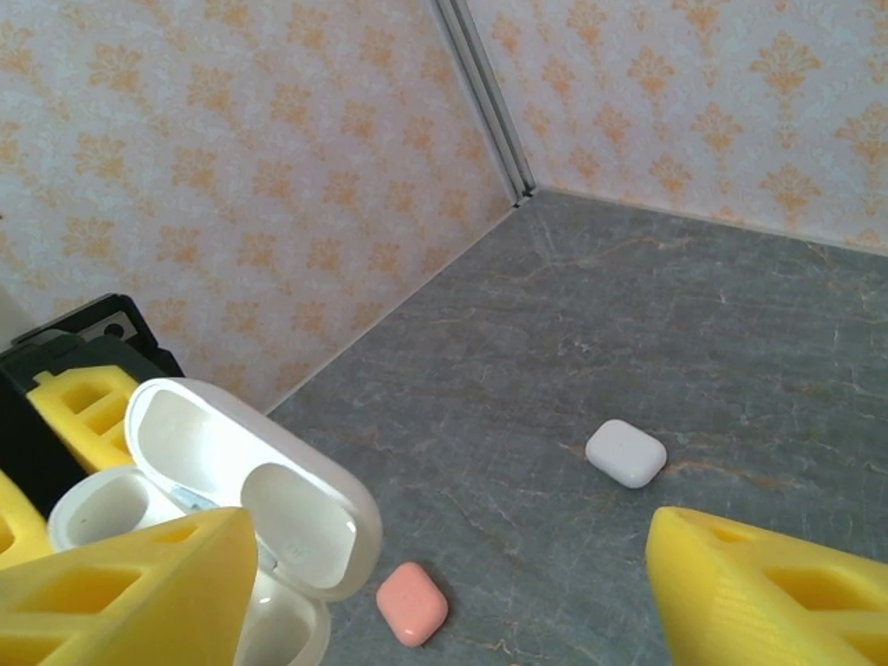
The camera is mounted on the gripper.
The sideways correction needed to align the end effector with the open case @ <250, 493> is four centimetres left.
